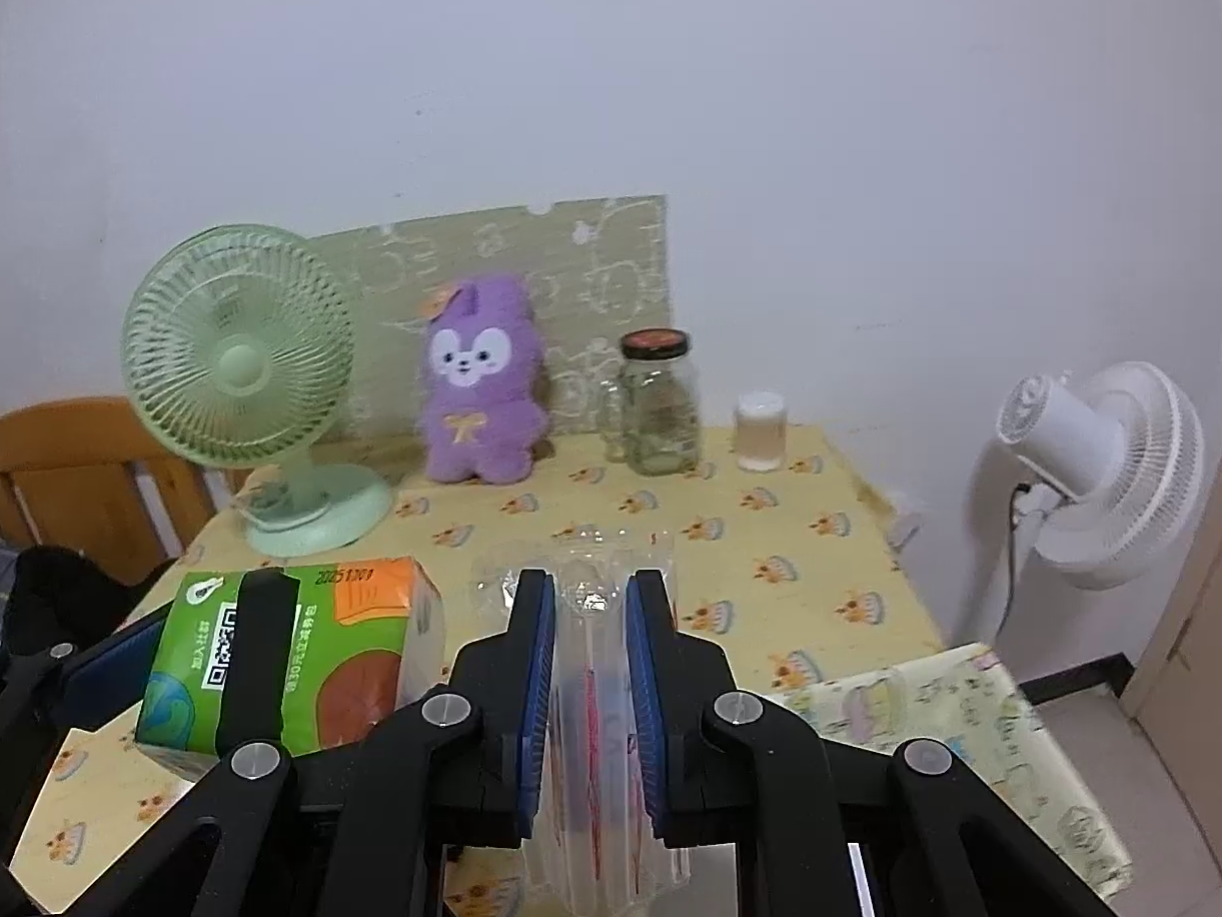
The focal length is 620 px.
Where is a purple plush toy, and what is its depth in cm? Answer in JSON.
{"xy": [482, 419], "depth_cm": 63.7}
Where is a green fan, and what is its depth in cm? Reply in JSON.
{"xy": [238, 324], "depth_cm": 43.4}
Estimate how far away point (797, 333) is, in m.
0.692
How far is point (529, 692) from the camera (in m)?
0.083
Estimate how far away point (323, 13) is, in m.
0.550
